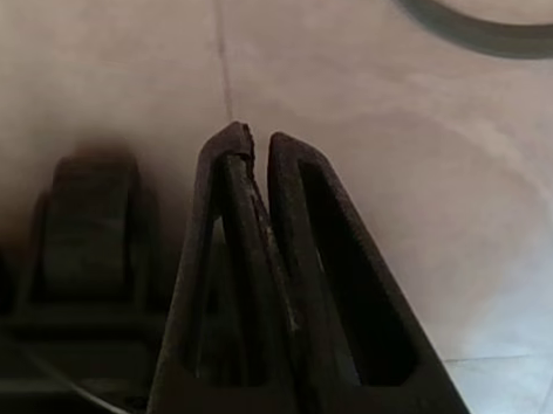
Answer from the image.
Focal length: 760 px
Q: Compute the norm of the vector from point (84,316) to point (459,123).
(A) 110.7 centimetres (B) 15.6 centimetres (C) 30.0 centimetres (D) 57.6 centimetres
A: C
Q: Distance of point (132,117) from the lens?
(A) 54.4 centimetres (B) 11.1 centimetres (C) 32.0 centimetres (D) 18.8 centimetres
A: A
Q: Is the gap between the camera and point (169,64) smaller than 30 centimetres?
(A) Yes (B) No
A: B
